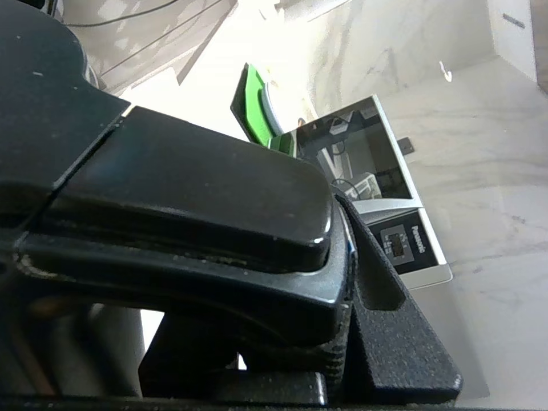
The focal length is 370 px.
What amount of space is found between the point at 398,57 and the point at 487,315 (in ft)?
3.349

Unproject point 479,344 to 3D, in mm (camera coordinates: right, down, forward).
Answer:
(396, 269, 726)

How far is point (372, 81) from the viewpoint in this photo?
150.5 cm

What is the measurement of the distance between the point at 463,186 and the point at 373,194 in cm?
58.2

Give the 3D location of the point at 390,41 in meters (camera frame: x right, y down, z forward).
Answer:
(0.431, -0.608, 1.389)

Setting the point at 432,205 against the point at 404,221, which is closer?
the point at 404,221

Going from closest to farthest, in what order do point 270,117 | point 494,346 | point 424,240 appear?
point 424,240, point 494,346, point 270,117

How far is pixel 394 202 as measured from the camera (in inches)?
20.61

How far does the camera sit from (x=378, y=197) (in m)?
0.550

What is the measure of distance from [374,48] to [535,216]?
33.81 inches

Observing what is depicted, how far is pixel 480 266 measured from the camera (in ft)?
2.744

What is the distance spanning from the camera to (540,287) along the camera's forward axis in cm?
74.8

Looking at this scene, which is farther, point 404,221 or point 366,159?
point 366,159

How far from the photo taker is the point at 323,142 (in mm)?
755

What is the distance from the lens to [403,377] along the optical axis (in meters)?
0.065

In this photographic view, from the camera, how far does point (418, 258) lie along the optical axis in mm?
451

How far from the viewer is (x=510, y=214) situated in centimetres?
89.2

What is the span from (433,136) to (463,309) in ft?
2.014

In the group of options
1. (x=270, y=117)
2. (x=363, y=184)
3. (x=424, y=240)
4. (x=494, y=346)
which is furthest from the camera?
(x=270, y=117)

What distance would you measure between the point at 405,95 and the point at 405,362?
1.540 m

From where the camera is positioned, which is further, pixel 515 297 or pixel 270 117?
pixel 270 117

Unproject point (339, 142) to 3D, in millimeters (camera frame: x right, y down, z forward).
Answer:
(125, -119, 717)
